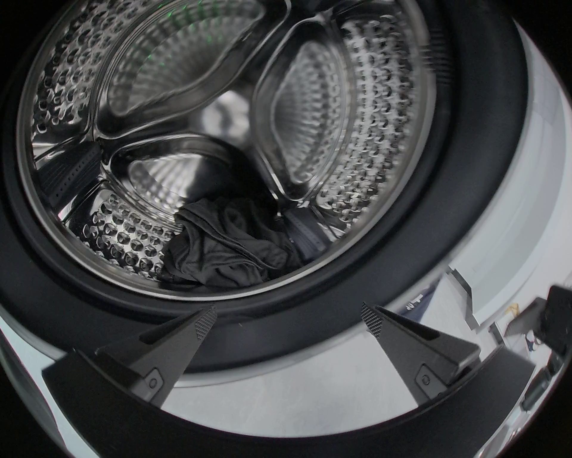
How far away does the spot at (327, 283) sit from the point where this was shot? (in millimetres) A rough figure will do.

158

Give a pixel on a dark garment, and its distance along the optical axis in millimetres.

(225, 245), 174 millimetres

